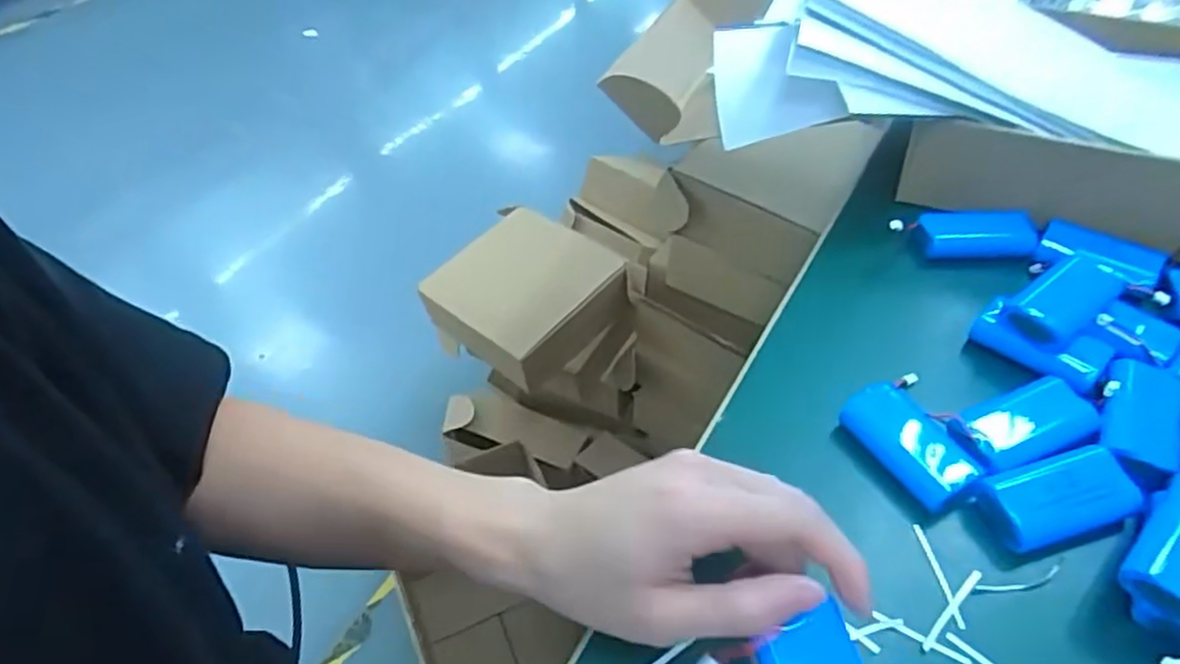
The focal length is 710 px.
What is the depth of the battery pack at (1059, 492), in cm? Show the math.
Endpoints: (988, 521), (1128, 475)
True size ~ 7.1 cm
Size in the image = sqrt((1128 - 988)**2 + (521 - 475)**2) = 147 px
Distance = focal length * true size / size in the image = 710 * 7.1 / 147 = 34.3 cm
